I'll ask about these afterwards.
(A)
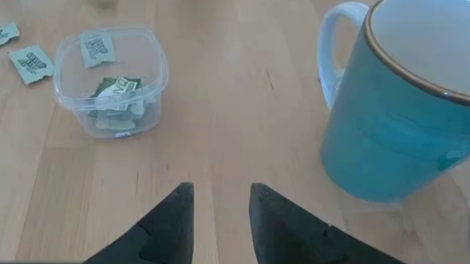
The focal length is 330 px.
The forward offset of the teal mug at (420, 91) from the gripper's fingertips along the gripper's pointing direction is 56 mm.
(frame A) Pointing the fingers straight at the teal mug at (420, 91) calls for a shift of 96 mm right and 29 mm up.
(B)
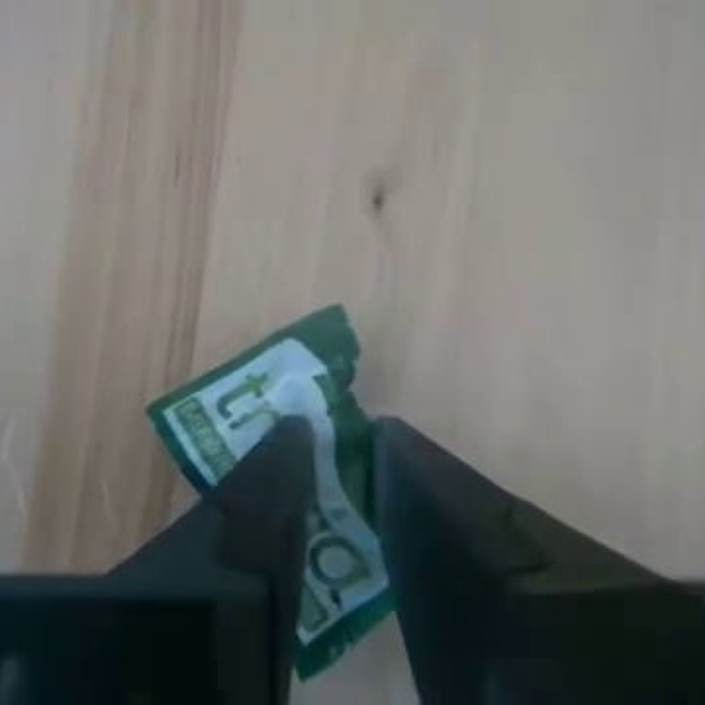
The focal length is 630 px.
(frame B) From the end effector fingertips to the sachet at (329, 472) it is 9 mm.
